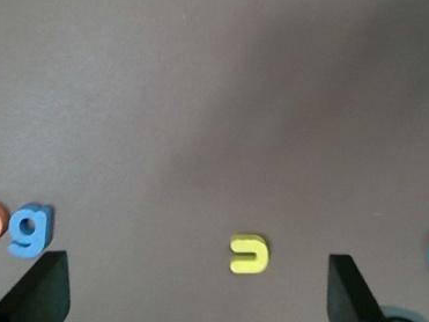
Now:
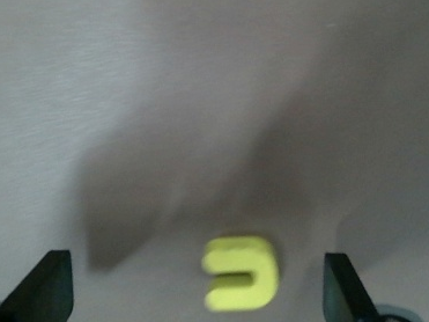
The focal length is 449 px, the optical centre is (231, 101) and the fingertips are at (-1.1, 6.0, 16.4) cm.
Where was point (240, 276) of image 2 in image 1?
[250, 255]
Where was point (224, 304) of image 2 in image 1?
[240, 269]
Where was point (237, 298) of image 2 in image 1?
[247, 266]
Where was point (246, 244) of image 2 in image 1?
[253, 238]
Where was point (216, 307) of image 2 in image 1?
[236, 271]
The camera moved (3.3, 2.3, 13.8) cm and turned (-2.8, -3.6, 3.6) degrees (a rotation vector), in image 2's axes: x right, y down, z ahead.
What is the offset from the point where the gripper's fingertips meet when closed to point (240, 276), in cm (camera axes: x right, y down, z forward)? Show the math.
In image 1: (250, 255)
Lens distortion: small
With the camera's turn undone = (250, 255) rotated by (2.8, 3.6, -3.6) degrees = (287, 229)
Parallax in x = 287 - 240 = 47 px
Pixels from centre = 287 - 231 = 56 px
Depth = (focal length · move right - pixels from centre · move ahead) / parallax = (449 · 3.3 - 56 · 13.8) / 47 = (1481.7 - 772.8) / 47 = 708.9 / 47 = 15.1 cm
Right of the camera = (x - centre x) · depth / focal length = (240 - 231) · 15.1 / 449 = 0.3 cm
Down from the camera = (y - centre y) · depth / focal length = (276 - 101) · 15.1 / 449 = 5.9 cm
From the fingertips = (right, down, depth) - fingertips = (0.3, 5.9, 15.1) - (-1.1, 6.0, 16.4) = (1.4, -0.1, -1.3) cm
Would closing now pinch that exact spot? yes
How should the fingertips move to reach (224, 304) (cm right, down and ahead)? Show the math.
In image 1: (240, 269)
Lens distortion: small
With the camera's turn undone = (240, 269) rotated by (2.8, 3.6, -3.6) degrees = (278, 243)
Parallax in y = 243 - 304 = -61 px
Pixels from centre = 243 - 101 = 142 px
Depth = (focal length · move down - pixels from centre · move ahead) / parallax = (449 · 2.3 - 142 · 13.8) / (-61) = (1032.7 - 1959.6) / (-61) = -926.9 / (-61) = 15.2 cm
Right of the camera = (x - centre x) · depth / focal length = (224 - 231) · 15.2 / 449 = -0.2 cm
Down from the camera = (y - centre y) · depth / focal length = (304 - 101) · 15.2 / 449 = 6.9 cm
From the fingertips = (right, down, depth) - fingertips = (-0.2, 6.9, 15.2) - (-1.1, 6.0, 16.4) = (0.9, 0.9, -1.2) cm
Would closing now pinch that exact spot? yes
